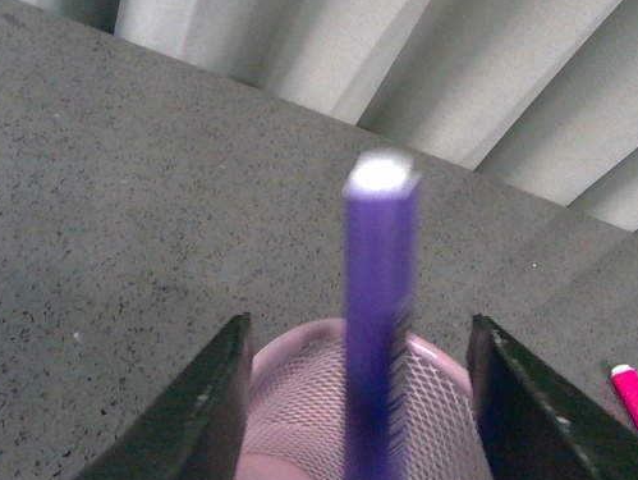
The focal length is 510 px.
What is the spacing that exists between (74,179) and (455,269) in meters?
0.247

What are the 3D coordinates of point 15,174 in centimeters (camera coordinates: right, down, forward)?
(-14.3, -3.1, 23.7)

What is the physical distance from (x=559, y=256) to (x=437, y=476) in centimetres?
35.7

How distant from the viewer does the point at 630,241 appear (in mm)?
547

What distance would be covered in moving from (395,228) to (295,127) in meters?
0.294

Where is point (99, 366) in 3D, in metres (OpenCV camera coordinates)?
(-0.085, 0.049, 0.196)

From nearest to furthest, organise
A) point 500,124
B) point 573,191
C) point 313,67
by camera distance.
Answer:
point 313,67, point 500,124, point 573,191

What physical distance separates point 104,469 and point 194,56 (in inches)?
13.80

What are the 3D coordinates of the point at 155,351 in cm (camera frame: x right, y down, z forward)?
(-6.8, 4.6, 21.2)

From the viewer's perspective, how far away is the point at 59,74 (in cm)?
29.6

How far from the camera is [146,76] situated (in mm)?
335

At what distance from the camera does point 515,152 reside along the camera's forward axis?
0.477m

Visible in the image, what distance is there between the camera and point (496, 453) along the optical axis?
0.087 m

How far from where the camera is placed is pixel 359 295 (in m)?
0.105

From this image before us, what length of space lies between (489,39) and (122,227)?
298 mm

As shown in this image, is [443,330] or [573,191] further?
[573,191]

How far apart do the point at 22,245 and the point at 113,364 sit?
0.221ft

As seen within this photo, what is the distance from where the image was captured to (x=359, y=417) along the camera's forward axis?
0.116 metres

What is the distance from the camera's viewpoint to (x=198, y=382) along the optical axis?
7.6 cm

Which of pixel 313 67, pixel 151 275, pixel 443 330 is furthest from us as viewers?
pixel 313 67

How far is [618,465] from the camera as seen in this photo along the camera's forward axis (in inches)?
2.53

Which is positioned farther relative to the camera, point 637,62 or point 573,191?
point 573,191

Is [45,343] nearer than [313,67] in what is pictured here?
Yes
